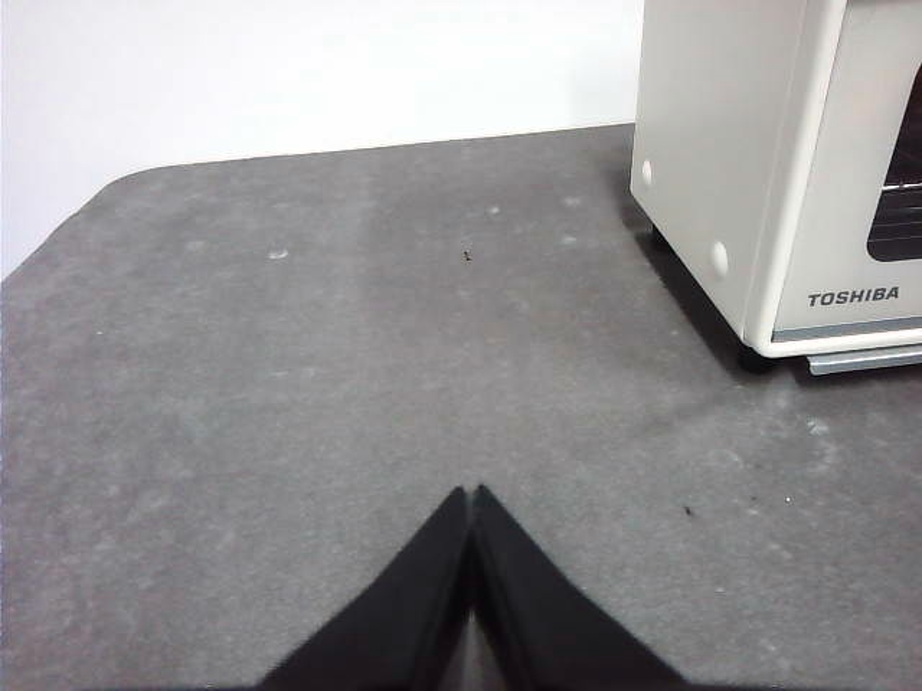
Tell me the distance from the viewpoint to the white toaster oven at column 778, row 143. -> around 26.3 centimetres
